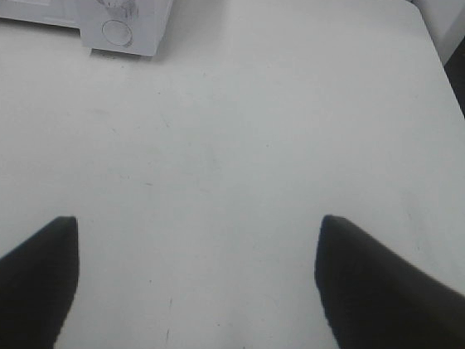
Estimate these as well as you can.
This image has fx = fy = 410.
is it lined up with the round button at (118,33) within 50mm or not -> No
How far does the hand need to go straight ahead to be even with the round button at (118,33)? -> 16.1in in the pointing direction.
